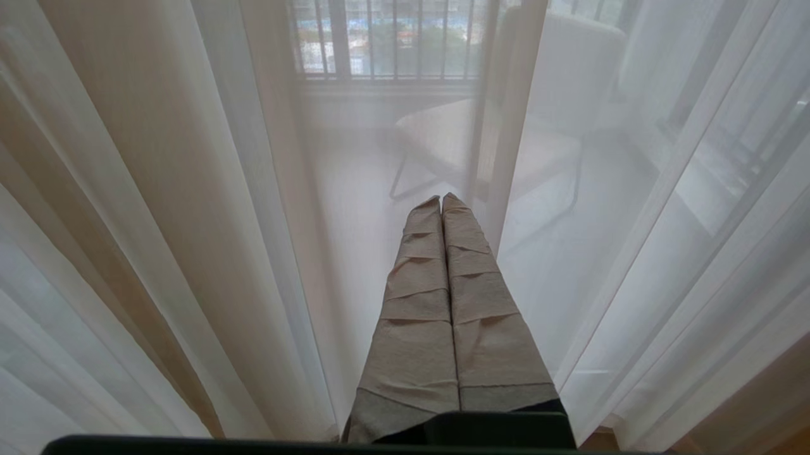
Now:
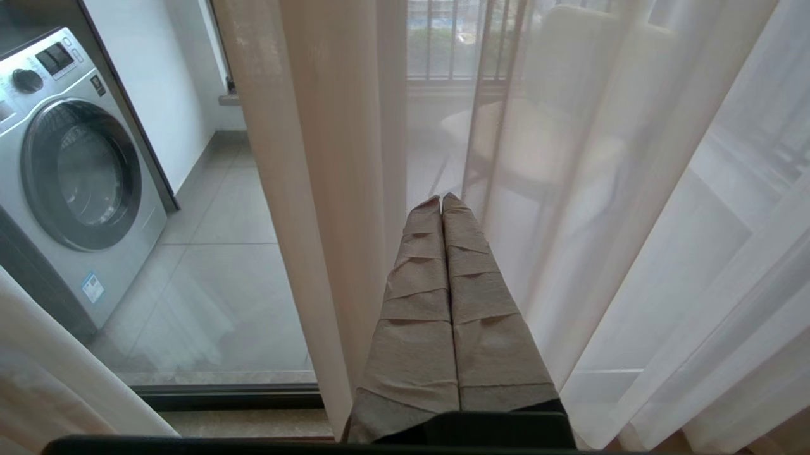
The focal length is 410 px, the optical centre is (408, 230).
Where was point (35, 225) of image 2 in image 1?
out of view
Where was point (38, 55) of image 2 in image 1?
out of view
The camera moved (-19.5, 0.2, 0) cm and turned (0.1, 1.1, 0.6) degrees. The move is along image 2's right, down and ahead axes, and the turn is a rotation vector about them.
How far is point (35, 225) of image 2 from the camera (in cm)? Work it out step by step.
Same point in image 1: out of view, so can't triangulate
Depth ≈ 93.9 cm
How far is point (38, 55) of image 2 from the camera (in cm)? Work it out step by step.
Same point in image 1: out of view, so can't triangulate
Depth ≈ 95.4 cm
